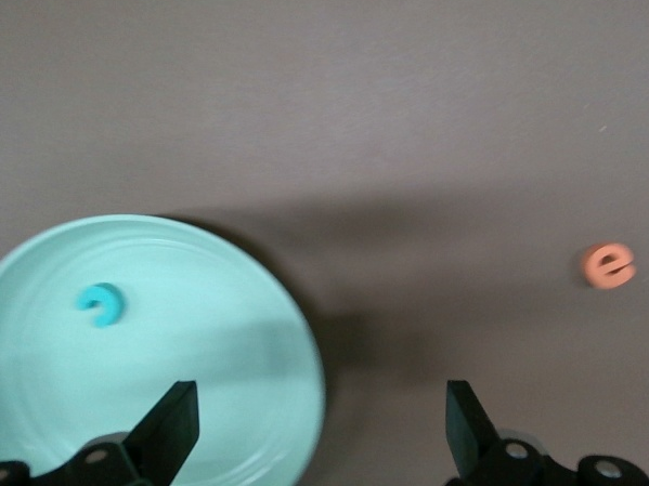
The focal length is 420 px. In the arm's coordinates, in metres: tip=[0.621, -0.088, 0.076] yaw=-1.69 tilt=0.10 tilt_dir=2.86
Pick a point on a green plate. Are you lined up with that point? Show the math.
Green plate: at (208, 318)
Going straight down, the gripper lands at: (334, 310)
Error right in the image ≈ -0.071 m
Error up in the image ≈ -0.001 m
Image right, in the arm's axes = (cos(yaw), sin(yaw)) = (cos(-1.69), sin(-1.69)) = (-0.119, -0.993)
Image up, in the arm's axes = (-sin(yaw), cos(yaw)) = (0.993, -0.119)
Move = error right · image right + error up · image up = -0.071 · (-0.119, -0.993) + (-0.001) · (0.993, -0.119) = (0.007, 0.071) m
Goal = tip + move = (0.621, -0.088) + (0.007, 0.071) = (0.628, -0.017) m
Length of the move = √(0.007² + 0.071²) = 0.071 m
Lined up (within 0.02 m)? 0.071 ≥ 0.02, so no
